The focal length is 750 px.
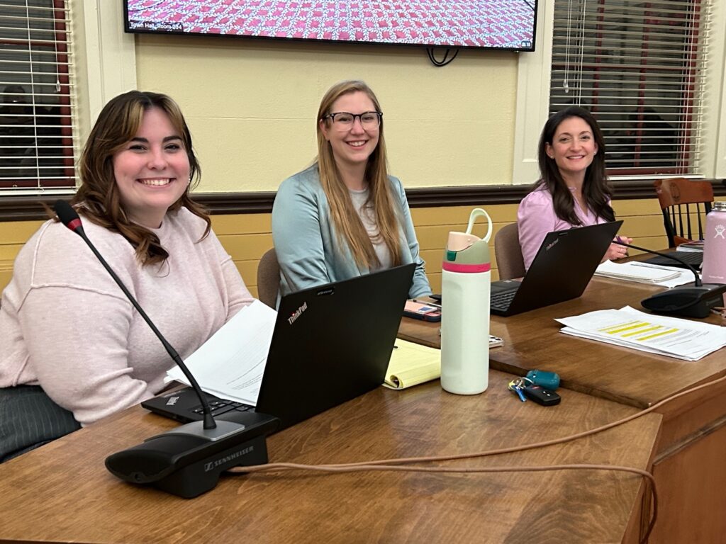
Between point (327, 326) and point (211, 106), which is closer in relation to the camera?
point (327, 326)

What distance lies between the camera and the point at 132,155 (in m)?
1.57

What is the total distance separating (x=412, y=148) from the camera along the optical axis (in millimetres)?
3369

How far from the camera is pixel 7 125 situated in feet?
8.92

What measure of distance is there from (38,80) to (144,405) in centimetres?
201

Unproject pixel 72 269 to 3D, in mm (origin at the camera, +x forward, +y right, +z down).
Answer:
(1354, -528, -5)

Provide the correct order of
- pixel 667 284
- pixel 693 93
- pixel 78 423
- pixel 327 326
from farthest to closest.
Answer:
1. pixel 693 93
2. pixel 667 284
3. pixel 78 423
4. pixel 327 326

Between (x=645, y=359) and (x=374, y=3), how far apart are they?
2231mm

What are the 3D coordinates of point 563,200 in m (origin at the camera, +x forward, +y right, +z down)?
(2.72, 0.73, -0.26)

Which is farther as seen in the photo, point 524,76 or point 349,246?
point 524,76

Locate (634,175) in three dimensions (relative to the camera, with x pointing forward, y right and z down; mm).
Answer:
(4102, 1492, -533)

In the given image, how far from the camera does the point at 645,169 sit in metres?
4.14

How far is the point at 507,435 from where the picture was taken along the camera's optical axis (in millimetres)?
1082

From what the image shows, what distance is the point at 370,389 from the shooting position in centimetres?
128

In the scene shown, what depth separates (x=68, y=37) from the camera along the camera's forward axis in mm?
2756

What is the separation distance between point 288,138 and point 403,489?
236 centimetres

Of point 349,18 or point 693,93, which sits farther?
point 693,93

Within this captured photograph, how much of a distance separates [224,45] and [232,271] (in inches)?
56.0

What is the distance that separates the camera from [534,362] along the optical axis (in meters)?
1.40

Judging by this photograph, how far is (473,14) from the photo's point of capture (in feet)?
11.0

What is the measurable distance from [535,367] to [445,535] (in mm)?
616

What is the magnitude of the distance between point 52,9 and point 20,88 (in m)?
0.31

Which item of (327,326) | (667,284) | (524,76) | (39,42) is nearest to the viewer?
(327,326)
